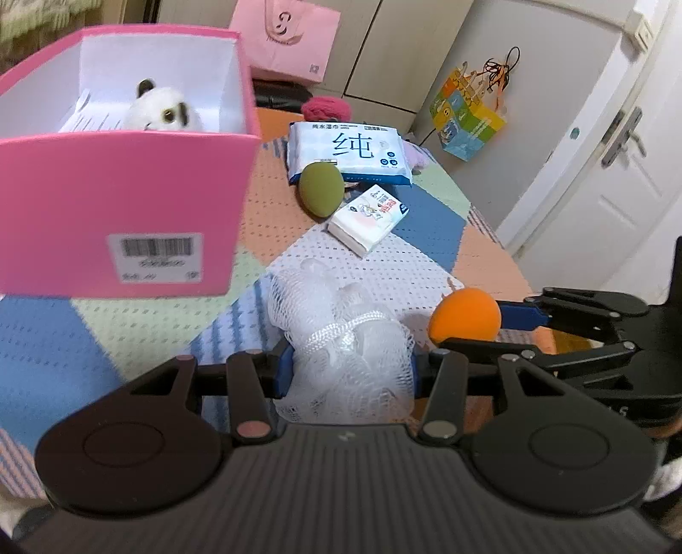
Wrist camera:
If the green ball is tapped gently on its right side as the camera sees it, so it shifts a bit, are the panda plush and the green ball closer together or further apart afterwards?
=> closer together
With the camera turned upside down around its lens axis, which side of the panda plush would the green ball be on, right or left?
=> left
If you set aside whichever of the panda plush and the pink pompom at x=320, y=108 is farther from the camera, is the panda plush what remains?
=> yes
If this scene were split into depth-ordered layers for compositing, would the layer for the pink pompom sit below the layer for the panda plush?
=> yes
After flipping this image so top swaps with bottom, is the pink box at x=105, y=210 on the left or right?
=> left
